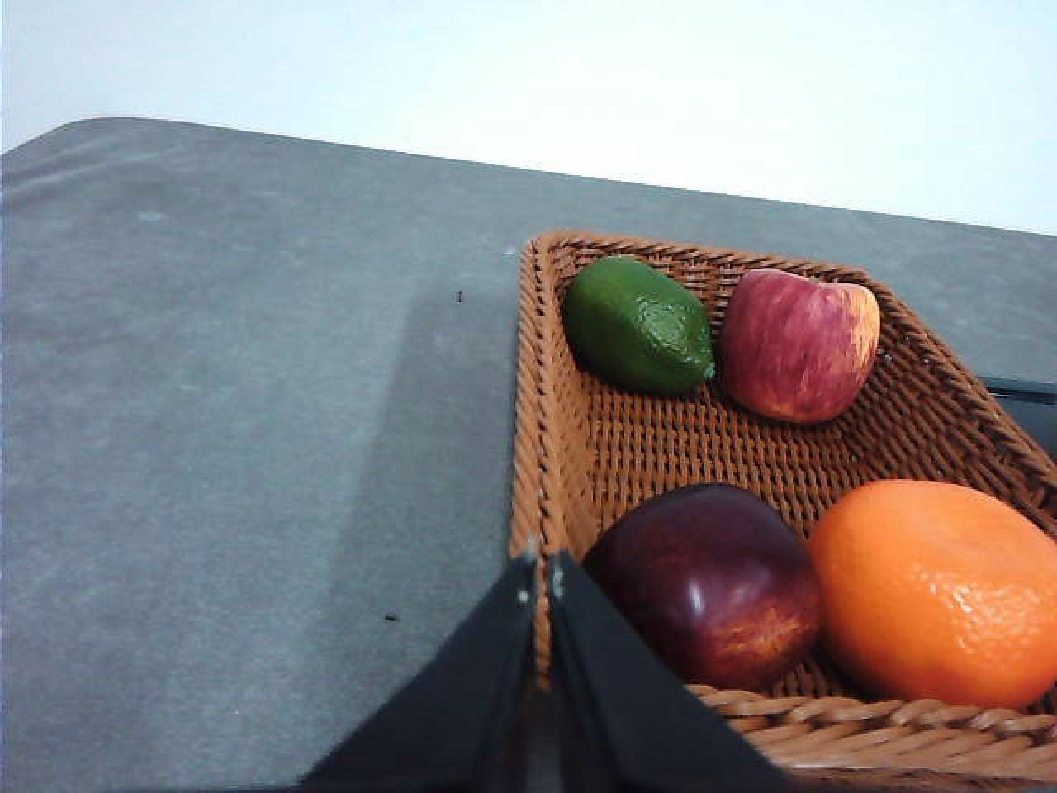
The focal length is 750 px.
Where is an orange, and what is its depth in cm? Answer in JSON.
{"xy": [937, 577], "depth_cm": 21.1}
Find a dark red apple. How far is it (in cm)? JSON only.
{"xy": [706, 570], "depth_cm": 19.9}
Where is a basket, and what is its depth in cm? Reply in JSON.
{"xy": [600, 446], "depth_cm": 33.6}
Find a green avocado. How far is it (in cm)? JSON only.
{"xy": [636, 326], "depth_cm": 34.9}
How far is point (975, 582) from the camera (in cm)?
20.8
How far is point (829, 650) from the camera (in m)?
0.23
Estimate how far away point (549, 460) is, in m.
0.23
